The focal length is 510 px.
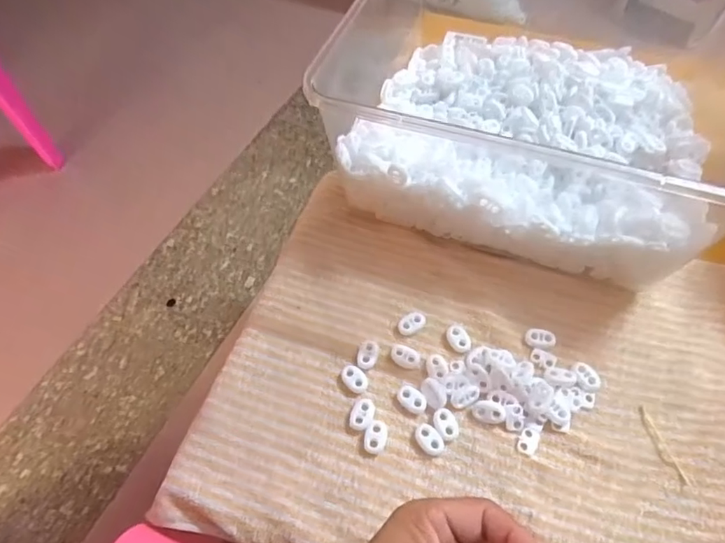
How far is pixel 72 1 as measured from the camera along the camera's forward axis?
1.406m

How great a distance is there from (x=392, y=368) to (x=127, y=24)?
1521 mm

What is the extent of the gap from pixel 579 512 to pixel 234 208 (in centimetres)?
95.1

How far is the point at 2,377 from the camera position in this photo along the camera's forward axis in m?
1.196

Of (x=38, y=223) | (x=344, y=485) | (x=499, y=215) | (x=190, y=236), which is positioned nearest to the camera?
(x=344, y=485)

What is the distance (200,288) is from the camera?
3.320ft

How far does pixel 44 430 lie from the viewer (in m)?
0.854

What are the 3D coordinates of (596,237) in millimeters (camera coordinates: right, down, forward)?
(166, -24, 360)

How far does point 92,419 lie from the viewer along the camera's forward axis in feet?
2.851

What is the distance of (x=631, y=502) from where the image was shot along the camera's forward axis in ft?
1.075

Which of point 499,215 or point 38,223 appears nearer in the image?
point 499,215

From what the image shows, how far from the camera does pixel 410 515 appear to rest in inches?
10.90

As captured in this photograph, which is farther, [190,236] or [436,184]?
[190,236]

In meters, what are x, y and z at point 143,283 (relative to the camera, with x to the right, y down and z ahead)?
(-0.434, 0.024, 1.009)

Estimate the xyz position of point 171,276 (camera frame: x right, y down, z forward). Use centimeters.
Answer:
(-38.6, 0.9, 102.6)

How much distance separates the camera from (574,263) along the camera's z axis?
39.4 centimetres

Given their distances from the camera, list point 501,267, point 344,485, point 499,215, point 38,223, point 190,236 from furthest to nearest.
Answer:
point 38,223 > point 190,236 > point 501,267 > point 499,215 > point 344,485

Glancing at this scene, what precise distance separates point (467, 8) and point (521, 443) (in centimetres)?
141.8

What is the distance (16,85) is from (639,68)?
1.320m

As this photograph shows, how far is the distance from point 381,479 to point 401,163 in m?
0.228

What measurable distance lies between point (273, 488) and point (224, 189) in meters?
0.920

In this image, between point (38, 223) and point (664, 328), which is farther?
point (38, 223)

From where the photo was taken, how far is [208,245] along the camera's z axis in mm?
1068
